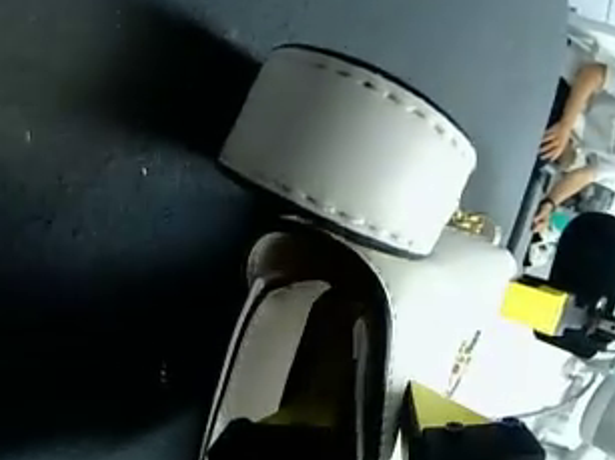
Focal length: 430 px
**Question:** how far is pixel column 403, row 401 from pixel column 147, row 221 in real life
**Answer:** The distance is about 7.7 centimetres.

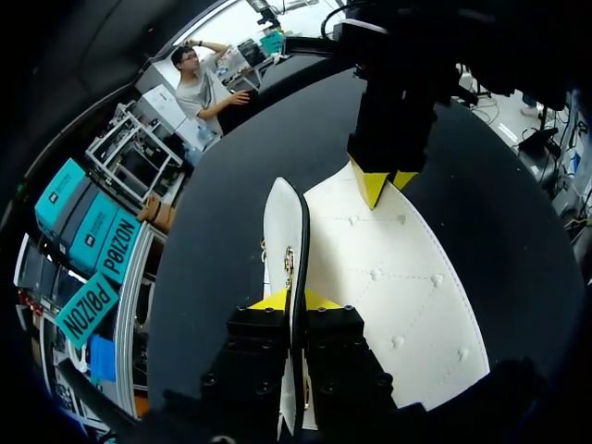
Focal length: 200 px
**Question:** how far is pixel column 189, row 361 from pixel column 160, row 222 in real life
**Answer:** The distance is about 86.1 centimetres.

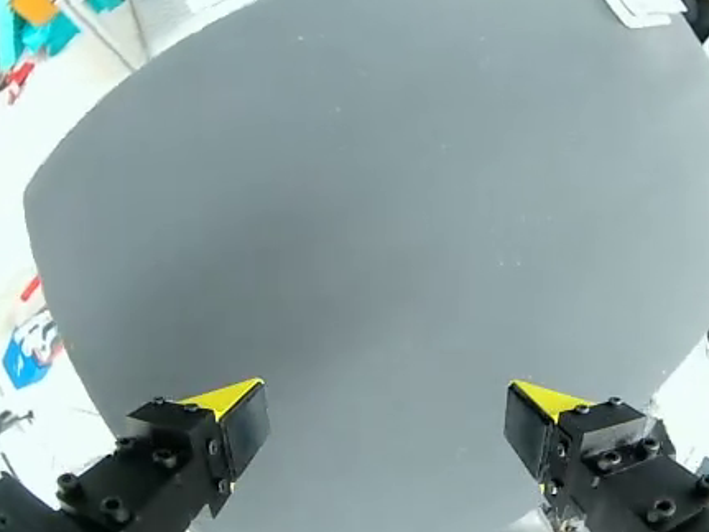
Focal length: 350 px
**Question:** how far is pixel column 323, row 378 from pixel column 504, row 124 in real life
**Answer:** The distance is about 30.7 centimetres.

